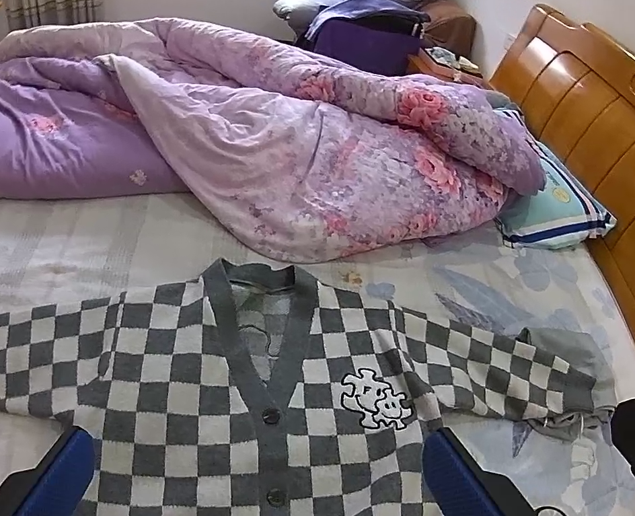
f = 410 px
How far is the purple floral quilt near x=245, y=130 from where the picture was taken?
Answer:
~34 inches
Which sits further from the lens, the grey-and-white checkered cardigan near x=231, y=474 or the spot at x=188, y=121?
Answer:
the spot at x=188, y=121
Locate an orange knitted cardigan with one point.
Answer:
not found
